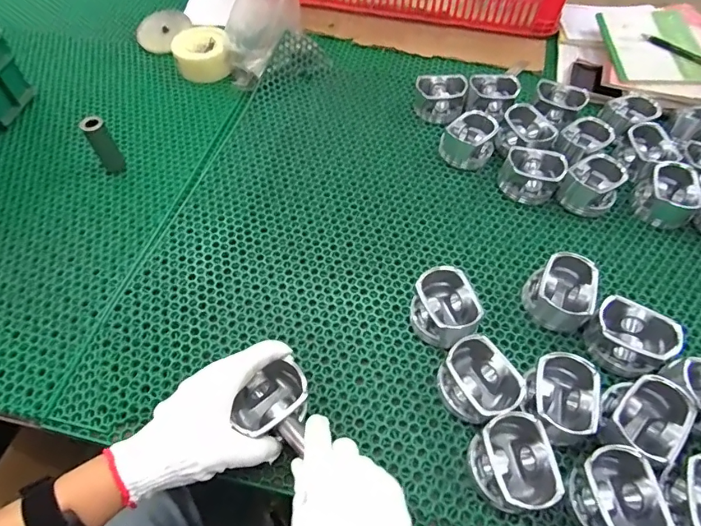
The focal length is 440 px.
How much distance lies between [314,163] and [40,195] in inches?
14.78

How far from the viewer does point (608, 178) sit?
57.7 centimetres

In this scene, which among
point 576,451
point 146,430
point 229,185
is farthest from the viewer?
point 229,185

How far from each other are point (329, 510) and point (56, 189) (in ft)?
1.810

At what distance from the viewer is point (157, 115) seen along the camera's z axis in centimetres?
69.4

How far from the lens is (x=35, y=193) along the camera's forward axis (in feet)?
1.963

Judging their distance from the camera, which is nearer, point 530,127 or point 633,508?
point 633,508

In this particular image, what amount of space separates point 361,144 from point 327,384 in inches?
14.45

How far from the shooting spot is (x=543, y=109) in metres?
0.658

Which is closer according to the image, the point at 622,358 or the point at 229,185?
the point at 622,358

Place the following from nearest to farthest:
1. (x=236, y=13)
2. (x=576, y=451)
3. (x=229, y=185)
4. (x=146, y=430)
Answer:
(x=146, y=430), (x=576, y=451), (x=229, y=185), (x=236, y=13)

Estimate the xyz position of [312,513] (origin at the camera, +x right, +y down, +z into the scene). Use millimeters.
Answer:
(-30, 198, 347)

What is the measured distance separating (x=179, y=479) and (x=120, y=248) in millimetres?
312

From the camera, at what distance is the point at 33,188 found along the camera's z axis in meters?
0.604

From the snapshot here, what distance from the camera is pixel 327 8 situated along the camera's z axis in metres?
0.852

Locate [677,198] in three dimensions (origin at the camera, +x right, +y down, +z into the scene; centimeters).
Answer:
(42.3, -8.4, 56.8)

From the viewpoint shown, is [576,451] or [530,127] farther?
[530,127]

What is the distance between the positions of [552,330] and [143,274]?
0.476 meters

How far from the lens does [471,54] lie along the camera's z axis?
795 mm

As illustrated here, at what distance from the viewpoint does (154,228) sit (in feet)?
1.845

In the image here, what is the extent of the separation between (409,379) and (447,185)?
28.5 centimetres

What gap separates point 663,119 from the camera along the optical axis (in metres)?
0.647

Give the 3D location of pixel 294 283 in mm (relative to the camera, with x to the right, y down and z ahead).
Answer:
(-67, 24, 521)
